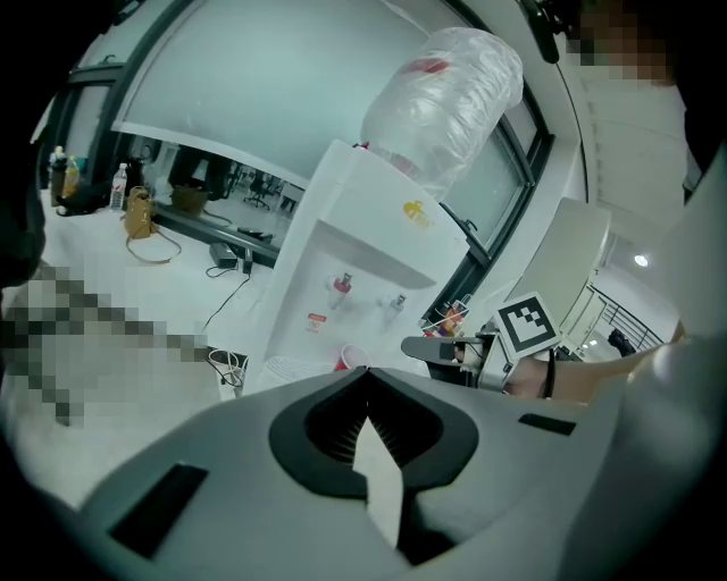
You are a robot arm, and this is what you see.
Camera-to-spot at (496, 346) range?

It's about 152 millimeters away.

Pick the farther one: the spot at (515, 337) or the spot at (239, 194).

I think the spot at (239, 194).

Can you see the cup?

yep

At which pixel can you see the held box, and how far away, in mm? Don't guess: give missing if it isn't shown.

missing

